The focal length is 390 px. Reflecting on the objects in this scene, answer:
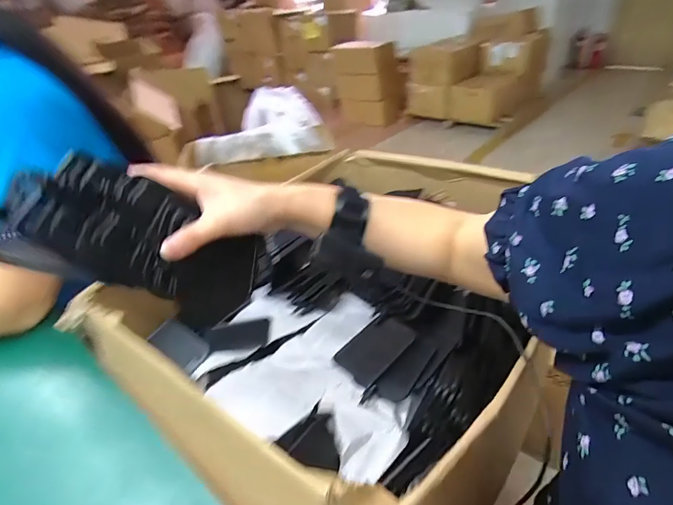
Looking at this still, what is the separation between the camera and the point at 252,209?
0.360 meters

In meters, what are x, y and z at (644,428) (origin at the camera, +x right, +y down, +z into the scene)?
(0.150, 0.085, 0.178)

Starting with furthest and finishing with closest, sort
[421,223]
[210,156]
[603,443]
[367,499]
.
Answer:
1. [210,156]
2. [421,223]
3. [367,499]
4. [603,443]

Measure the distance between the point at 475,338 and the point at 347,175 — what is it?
459 millimetres

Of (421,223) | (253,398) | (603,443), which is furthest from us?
(253,398)

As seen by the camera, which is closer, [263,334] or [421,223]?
[421,223]

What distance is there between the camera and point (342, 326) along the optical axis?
0.573 metres

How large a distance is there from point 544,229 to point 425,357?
282 millimetres

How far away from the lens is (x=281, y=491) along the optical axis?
0.287m

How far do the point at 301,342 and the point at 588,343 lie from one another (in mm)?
408

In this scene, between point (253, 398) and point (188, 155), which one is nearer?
point (253, 398)

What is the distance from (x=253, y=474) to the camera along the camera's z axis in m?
0.305

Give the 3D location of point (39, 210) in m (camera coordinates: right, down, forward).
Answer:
(-0.219, -0.031, 0.304)

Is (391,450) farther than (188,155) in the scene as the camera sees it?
No

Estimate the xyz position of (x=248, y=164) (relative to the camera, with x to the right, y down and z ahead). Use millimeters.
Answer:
(-338, -343, 1531)

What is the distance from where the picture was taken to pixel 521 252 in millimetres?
261

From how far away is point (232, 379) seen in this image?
20.19 inches

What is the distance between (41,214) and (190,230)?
102mm

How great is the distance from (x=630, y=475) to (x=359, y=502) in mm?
179

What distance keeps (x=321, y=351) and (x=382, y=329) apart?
0.299ft

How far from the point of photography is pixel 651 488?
173mm

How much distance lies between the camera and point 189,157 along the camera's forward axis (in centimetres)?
179.3

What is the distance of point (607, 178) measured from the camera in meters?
0.212
